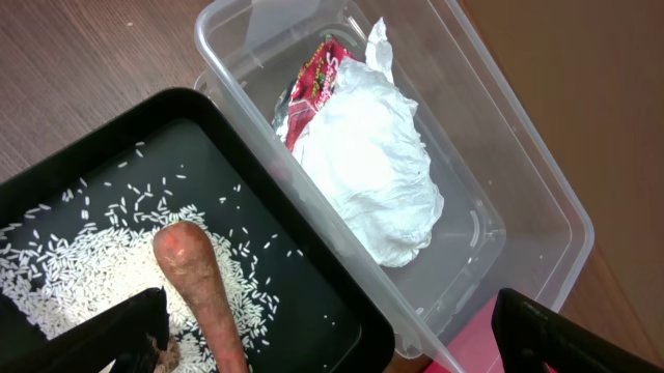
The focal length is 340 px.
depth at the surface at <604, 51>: 20.1 inches
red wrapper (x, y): <315, 77>
